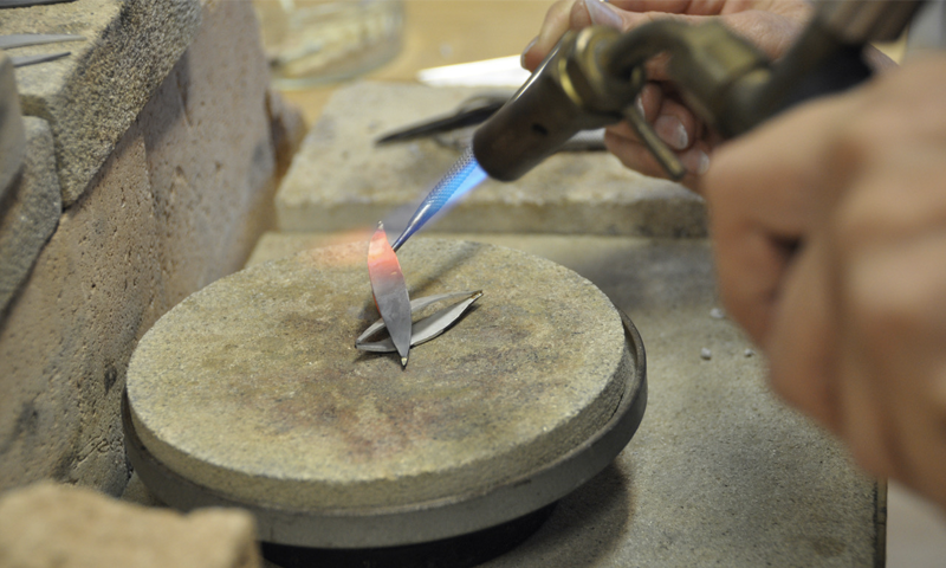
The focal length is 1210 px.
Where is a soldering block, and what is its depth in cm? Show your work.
Pixel: (493, 206)
Opposite edges: (298, 153), (702, 213)
Apparent span = √((702 − 298)² + (213 − 153)²) = 408 px
Real span ≈ 18.4 cm
Depth = focal length × real span / apparent span = 1210 × 18.4 / 408 = 54.6 cm
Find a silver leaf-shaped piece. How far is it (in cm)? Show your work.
Pixel: (423, 324)
Opposite edges: (357, 348), (481, 295)
Apparent span = √((481 − 357)² + (348 − 295)²) = 135 px
Real span ≈ 4.0 cm
Depth = focal length × real span / apparent span = 1210 × 4.0 / 135 = 35.9 cm
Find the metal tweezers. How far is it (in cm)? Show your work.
Pixel: (451, 120)
Opposite edges: (376, 143), (509, 97)
Apparent span = √((509 − 376)² + (143 − 97)²) = 141 px
Real span ≈ 6.7 cm
Depth = focal length × real span / apparent span = 1210 × 6.7 / 141 = 57.5 cm
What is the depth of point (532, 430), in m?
0.314
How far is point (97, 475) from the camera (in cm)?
36.9
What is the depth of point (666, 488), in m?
0.371
